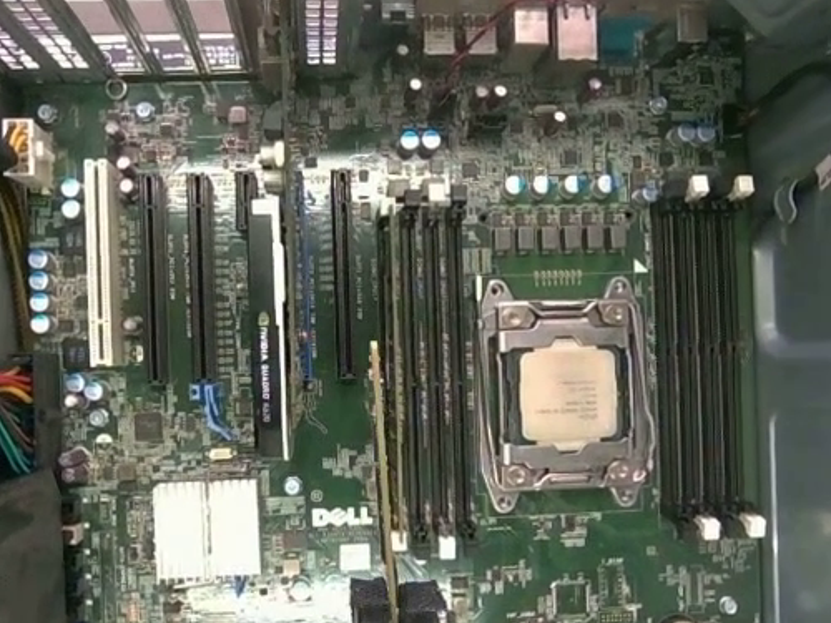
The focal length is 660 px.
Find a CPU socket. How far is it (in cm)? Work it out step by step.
Position in the image: (562, 396)
Opposite edges: (559, 301), (569, 488)
Span in pixels = √((569 − 559)² + (488 − 301)²) = 187 px
Physical span ≈ 8.3 cm
Distance = focal length × physical span / span in pixels = 660 × 8.3 / 187 = 29.3 cm
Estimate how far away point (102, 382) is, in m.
0.282
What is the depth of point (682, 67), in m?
0.297
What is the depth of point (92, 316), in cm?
26.9
